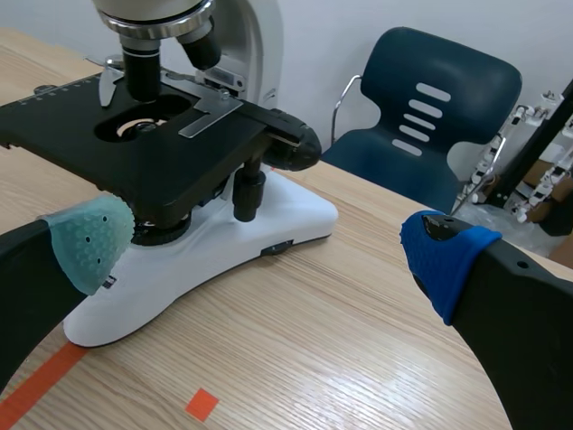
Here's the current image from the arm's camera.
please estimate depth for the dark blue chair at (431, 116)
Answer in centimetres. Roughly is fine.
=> 114 centimetres.
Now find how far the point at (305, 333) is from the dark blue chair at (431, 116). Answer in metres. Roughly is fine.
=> 1.02 metres.
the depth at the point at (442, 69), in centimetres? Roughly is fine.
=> 105 centimetres.
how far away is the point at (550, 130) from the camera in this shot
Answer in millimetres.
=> 1426 millimetres.
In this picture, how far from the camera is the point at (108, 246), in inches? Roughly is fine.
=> 4 inches.
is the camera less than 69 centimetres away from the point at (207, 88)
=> Yes.
